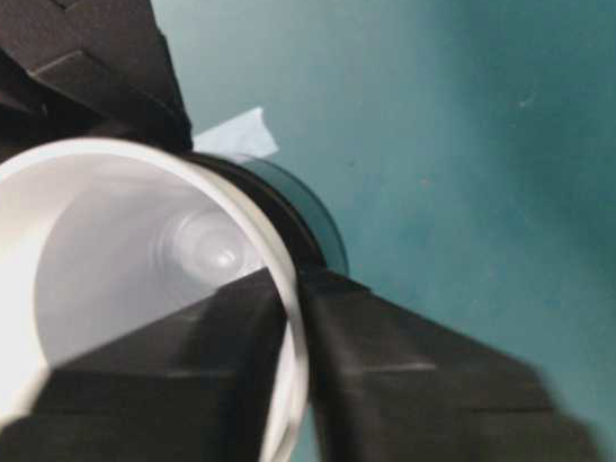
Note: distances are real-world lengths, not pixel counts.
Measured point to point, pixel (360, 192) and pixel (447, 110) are 1.7 in apart.
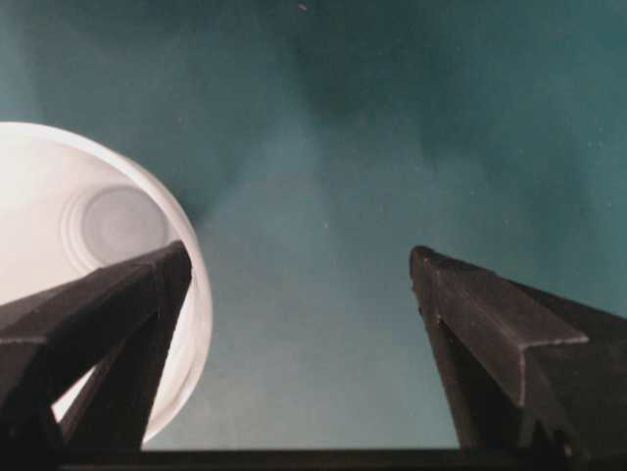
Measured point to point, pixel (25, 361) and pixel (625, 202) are 8.1 in apart.
